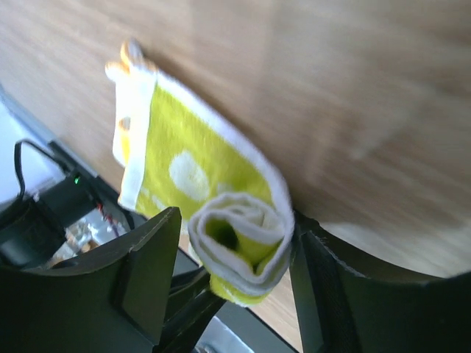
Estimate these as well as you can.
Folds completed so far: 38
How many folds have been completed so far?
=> So far, 38 folds have been completed.
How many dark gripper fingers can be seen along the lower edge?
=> Two fingers
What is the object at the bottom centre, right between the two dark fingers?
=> It's a bunched-up piece of yellow and white patterned fabric.
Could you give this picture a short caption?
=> Gripper holding patterned cloth over a wooden surface
